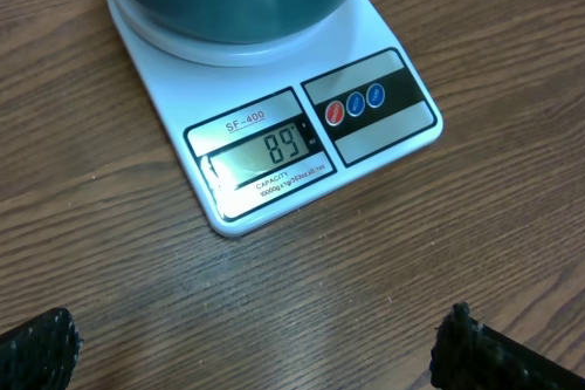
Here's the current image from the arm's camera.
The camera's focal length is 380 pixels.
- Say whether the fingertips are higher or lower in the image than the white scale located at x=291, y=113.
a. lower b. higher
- a. lower
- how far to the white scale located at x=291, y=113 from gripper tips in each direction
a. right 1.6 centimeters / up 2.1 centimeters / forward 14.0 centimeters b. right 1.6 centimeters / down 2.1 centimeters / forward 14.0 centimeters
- a. right 1.6 centimeters / up 2.1 centimeters / forward 14.0 centimeters
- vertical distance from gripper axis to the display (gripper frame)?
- Up 0.5 centimeters.
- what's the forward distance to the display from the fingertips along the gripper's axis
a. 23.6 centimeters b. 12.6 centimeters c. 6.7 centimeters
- b. 12.6 centimeters
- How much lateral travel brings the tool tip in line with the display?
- Right 0.7 centimeters.
